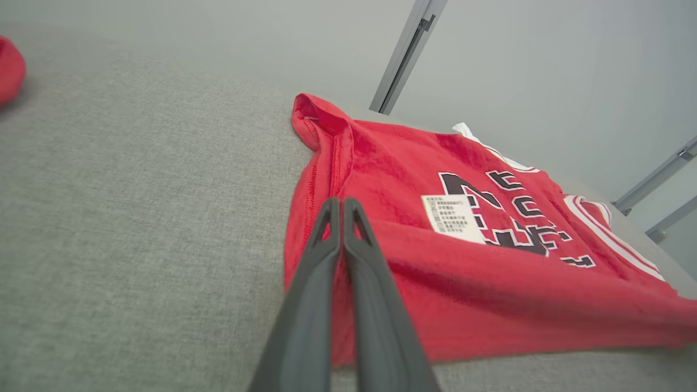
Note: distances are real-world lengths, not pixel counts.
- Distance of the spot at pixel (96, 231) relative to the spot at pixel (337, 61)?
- roughly 60.2 cm
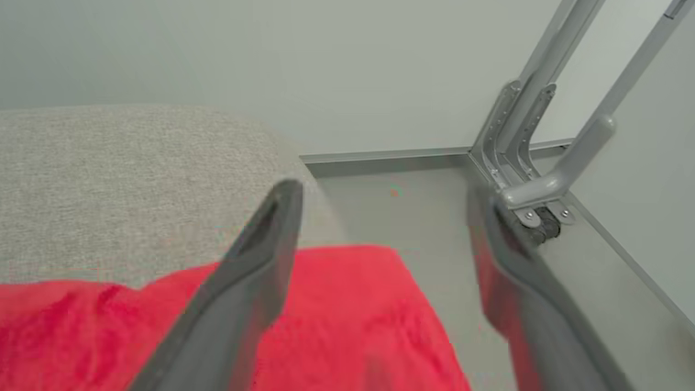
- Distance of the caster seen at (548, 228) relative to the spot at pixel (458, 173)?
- roughly 19.0 cm
